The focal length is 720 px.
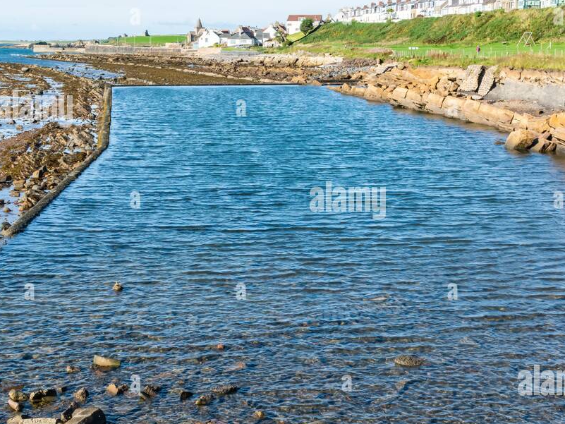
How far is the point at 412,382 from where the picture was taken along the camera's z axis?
45.8ft

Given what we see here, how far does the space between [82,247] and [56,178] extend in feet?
39.0

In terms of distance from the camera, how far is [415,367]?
14623 millimetres

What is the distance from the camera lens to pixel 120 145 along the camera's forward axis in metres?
47.8

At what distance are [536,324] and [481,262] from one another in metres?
5.10

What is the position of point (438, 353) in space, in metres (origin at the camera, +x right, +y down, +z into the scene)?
(3.35, 3.04, 15.23)

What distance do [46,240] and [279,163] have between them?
18823 millimetres

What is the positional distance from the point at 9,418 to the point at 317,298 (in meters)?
8.23

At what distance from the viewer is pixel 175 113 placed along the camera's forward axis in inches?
2660

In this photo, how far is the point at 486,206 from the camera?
1160 inches

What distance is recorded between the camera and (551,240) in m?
24.1

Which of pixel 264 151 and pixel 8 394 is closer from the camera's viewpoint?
pixel 8 394

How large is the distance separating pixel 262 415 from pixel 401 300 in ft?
22.0

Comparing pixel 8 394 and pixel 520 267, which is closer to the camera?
pixel 8 394

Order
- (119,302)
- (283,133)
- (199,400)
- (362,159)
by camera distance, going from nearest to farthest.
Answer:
(199,400) < (119,302) < (362,159) < (283,133)

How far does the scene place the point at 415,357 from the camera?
15.0m

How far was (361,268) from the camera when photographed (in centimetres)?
2119

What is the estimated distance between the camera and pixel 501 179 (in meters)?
35.4

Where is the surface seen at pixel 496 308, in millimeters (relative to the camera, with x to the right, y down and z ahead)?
(5365, 2427, 17695)

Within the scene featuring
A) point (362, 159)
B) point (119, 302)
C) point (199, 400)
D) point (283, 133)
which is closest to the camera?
point (199, 400)

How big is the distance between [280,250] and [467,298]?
689 centimetres

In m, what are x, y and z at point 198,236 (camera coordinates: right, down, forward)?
(-2.85, 0.85, 25.07)

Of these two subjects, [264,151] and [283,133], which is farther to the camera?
[283,133]
